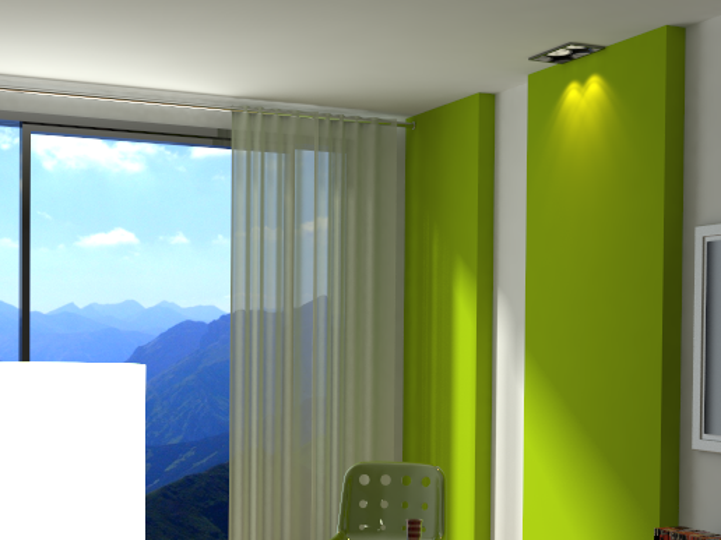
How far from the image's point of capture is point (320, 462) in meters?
7.12

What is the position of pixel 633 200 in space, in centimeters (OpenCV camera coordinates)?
(120, -31, 547)

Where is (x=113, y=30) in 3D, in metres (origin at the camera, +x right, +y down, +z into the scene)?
(-1.08, -1.05, 5.53)

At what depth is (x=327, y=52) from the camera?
590 cm

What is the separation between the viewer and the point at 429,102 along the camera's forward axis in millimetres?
7083

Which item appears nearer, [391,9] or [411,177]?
[391,9]

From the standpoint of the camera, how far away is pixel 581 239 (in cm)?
582

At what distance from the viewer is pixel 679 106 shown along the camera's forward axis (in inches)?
210

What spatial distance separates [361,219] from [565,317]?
5.84 feet

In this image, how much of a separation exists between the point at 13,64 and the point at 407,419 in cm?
301

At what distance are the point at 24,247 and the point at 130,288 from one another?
632 centimetres

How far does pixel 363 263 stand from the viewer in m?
7.32

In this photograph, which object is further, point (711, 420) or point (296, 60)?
point (296, 60)

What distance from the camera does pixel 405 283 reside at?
7514mm

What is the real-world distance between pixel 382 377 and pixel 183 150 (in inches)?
252

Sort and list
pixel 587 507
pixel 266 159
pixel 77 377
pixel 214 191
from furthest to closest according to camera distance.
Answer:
pixel 214 191 → pixel 266 159 → pixel 587 507 → pixel 77 377

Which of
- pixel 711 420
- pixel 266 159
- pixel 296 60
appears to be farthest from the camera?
pixel 266 159

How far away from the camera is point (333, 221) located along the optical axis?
726cm

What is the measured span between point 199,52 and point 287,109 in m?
1.39

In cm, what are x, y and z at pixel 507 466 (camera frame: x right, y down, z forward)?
(79, 105, 655)

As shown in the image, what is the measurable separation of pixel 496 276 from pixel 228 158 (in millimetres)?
6830

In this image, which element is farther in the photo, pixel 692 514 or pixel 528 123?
pixel 528 123

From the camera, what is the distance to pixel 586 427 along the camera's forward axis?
5.72 m
